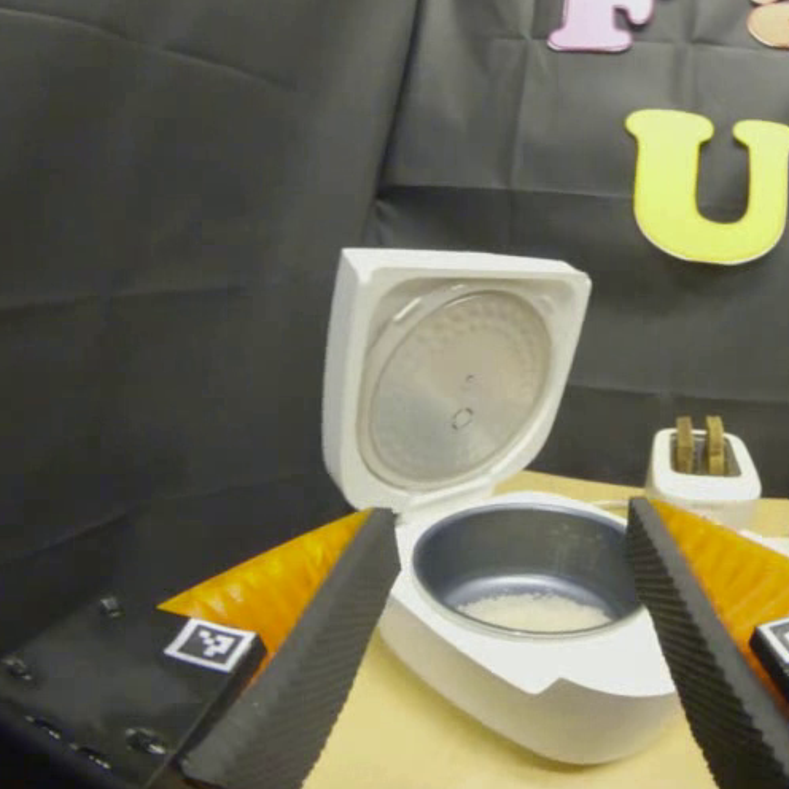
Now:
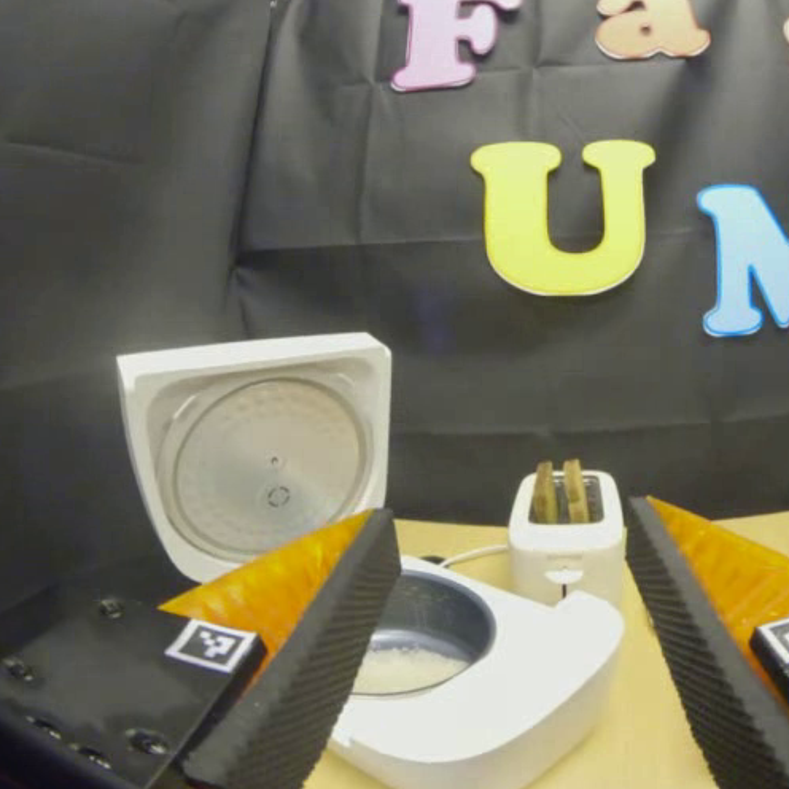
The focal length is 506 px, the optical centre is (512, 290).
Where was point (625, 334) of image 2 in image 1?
[756, 308]
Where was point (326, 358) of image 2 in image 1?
[539, 277]
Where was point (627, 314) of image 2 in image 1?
[759, 289]
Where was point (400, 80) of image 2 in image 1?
[556, 39]
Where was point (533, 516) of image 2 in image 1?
[675, 465]
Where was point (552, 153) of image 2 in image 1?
[705, 126]
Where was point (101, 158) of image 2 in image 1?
[256, 79]
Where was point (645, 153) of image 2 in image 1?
out of view
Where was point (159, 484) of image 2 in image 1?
[360, 390]
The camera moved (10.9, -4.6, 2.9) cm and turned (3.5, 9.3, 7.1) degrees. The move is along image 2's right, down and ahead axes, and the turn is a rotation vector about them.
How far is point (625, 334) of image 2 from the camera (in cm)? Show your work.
Same point in image 1: (756, 308)
Lens distortion: too large to triangulate
Estimated depth ≈ 90.7 cm
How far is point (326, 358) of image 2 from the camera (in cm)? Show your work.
Same point in image 1: (539, 277)
Lens distortion: too large to triangulate
Estimated depth ≈ 39.2 cm
